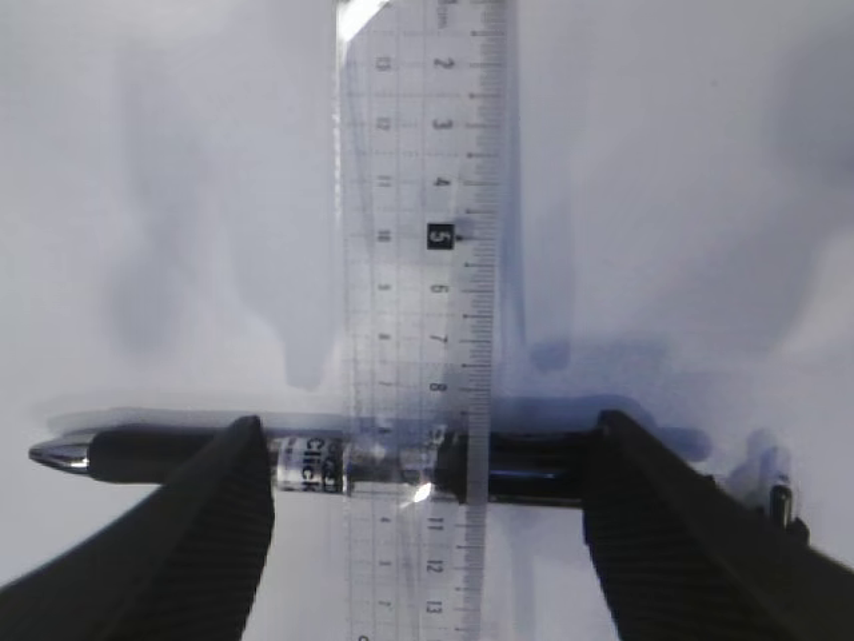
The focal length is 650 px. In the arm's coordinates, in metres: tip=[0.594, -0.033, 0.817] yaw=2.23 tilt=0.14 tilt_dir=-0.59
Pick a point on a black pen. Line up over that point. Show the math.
Black pen: at (172, 453)
Where the gripper would land: (430, 392)
Offset right in the picture ≈ -0.056 m
Offset up in the picture ≈ -0.019 m
Picture right, in the arm's axes = (cos(yaw), sin(yaw)) = (cos(2.23), sin(2.23)) = (-0.612, 0.790)
Picture up, in the arm's axes = (-sin(yaw), cos(yaw)) = (-0.790, -0.612)
Move = offset right × picture right + offset up × picture up = -0.056 × (-0.612, 0.790) + (-0.019) × (-0.790, -0.612) = (0.049, -0.033) m
New position = tip + move = (0.594, -0.033) + (0.049, -0.033) = (0.643, -0.066) m
Distance to move = √(0.049² + (-0.033)²) = 0.059 m
Lined up before moving (within 0.02 m)? 0.059 ≥ 0.02, so no
